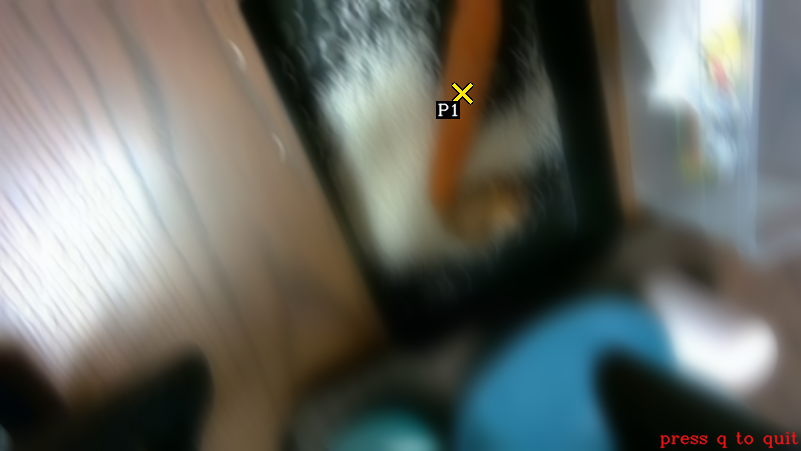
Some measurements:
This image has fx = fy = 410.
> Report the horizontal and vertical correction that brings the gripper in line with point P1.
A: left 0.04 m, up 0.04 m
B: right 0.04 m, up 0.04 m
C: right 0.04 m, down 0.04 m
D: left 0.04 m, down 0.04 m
B: right 0.04 m, up 0.04 m
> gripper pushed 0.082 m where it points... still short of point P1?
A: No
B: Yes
B: Yes
